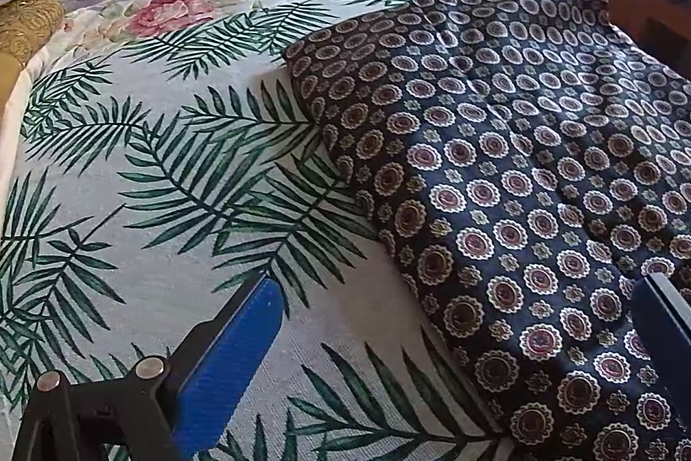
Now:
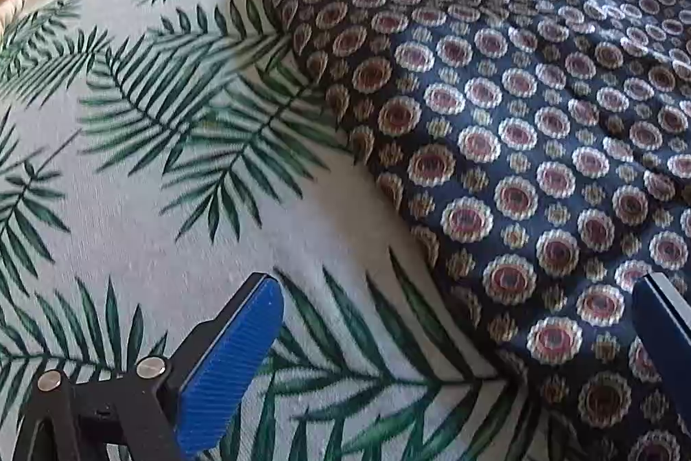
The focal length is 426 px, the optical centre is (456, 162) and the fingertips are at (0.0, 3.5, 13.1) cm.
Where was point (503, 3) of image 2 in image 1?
[509, 94]
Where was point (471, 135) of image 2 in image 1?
[468, 234]
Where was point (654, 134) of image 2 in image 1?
[633, 236]
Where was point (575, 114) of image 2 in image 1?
[563, 216]
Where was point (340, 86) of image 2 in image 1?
[364, 190]
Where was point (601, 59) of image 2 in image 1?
[590, 162]
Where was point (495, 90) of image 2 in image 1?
[494, 190]
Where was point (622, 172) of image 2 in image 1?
[600, 275]
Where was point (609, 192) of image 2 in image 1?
[588, 292]
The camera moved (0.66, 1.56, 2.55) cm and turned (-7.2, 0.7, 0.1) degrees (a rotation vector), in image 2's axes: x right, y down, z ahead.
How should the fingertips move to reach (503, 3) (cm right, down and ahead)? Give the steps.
In image 1: (509, 94)
Lens distortion: too large to triangulate
Depth by eye ≈ 21.0 cm
Right of the camera ≈ 2.4 cm
Down from the camera ≈ -8.3 cm
From the fingertips = (right, down, depth) - fingertips = (2.4, -8.3, 21.0) - (0.0, 3.5, 13.1) = (2.4, -11.8, 7.9) cm
If I closed now, would that point be between the fingertips? no
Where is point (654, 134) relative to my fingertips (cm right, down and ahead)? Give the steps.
In image 1: (633, 236)
Lens distortion: too large to triangulate
Depth by eye ≈ 16.5 cm
Right of the camera ≈ 8.3 cm
Down from the camera ≈ -1.2 cm
From the fingertips = (right, down, depth) - fingertips = (8.3, -1.2, 16.5) - (0.0, 3.5, 13.1) = (8.3, -4.7, 3.4) cm
If I closed now, would that point be between the fingertips? no
